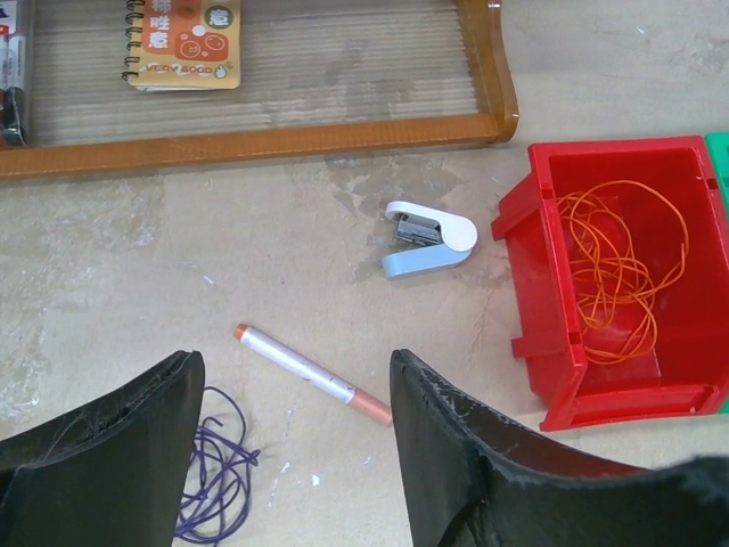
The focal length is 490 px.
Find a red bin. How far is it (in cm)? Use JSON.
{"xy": [677, 381], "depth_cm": 34.1}
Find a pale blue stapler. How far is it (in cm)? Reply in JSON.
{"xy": [442, 233], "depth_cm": 34.7}
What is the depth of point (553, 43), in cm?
42.1
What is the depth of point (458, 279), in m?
0.367
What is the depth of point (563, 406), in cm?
29.9
